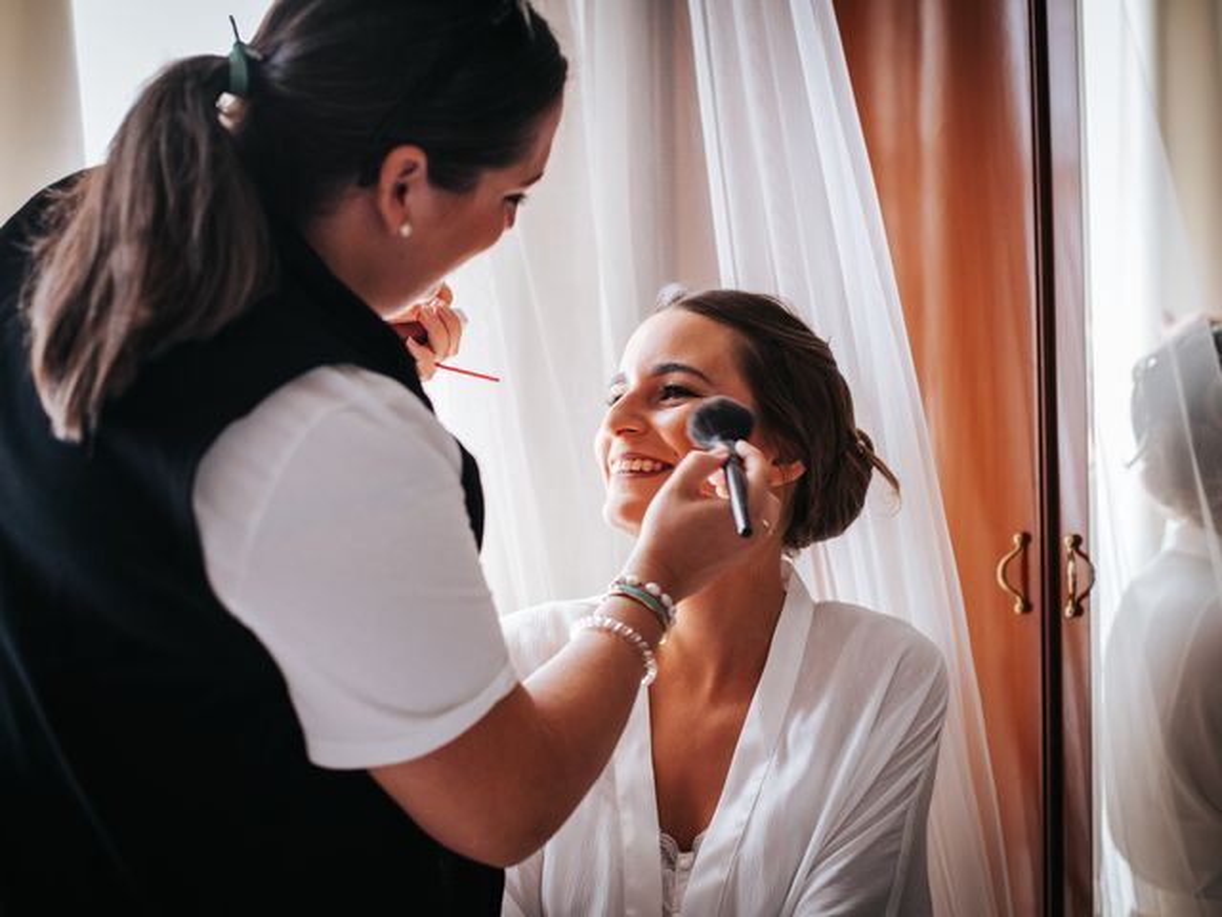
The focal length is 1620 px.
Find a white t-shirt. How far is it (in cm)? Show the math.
Location: (354, 566)
Endpoints: (289, 386), (426, 753)
Size in the image = √((426 - 289)² + (753 - 386)²) = 392 px
True size ≈ 22.1 cm
Distance = focal length × true size / size in the image = 1620 × 22.1 / 392 = 91.3 cm
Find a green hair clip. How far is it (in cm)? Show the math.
Location: (241, 63)
Endpoints: (231, 18), (241, 98)
Size in the image = √((241 - 231)² + (98 - 18)²) = 81 px
True size ≈ 5.1 cm
Distance = focal length × true size / size in the image = 1620 × 5.1 / 81 = 102.0 cm
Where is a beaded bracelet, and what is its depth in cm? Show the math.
Location: (623, 635)
Endpoints: (579, 618), (655, 665)
Size in the image = √((655 - 579)² + (665 - 618)²) = 89 px
True size ≈ 5.9 cm
Distance = focal length × true size / size in the image = 1620 × 5.9 / 89 = 107.4 cm
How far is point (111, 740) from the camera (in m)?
0.97
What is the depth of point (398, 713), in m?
0.92
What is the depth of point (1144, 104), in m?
1.48
